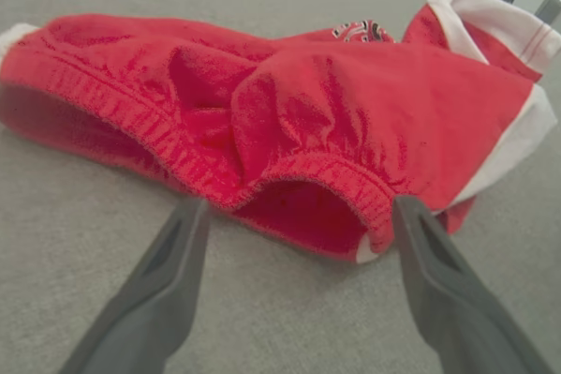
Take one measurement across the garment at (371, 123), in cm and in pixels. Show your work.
True span ≈ 21.6 cm
Endpoints: (67, 151), (550, 108)
Span in the image = √((550 - 67)² + (151 - 108)²) = 485 px
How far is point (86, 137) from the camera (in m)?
0.199
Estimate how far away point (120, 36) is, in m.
0.195
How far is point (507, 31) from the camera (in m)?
0.248
